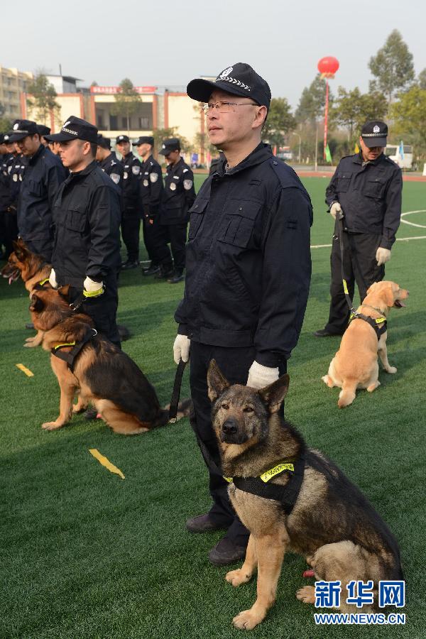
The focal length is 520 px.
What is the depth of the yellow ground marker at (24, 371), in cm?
552.0
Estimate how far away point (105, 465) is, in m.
3.811
